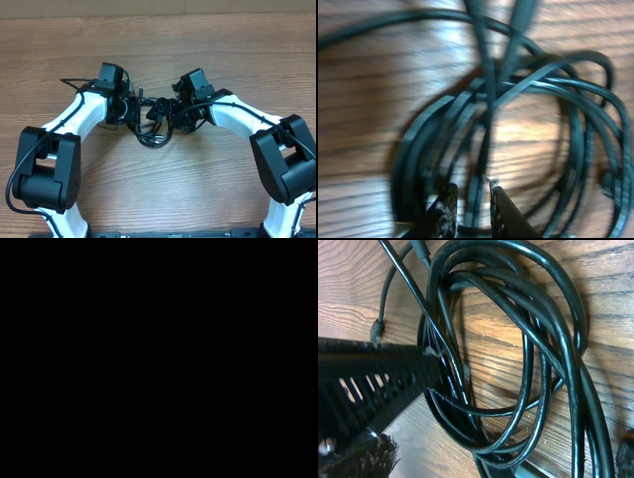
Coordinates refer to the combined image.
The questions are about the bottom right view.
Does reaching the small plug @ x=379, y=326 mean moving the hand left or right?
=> Left.
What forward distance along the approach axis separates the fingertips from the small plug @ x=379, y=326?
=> 5.9 inches.
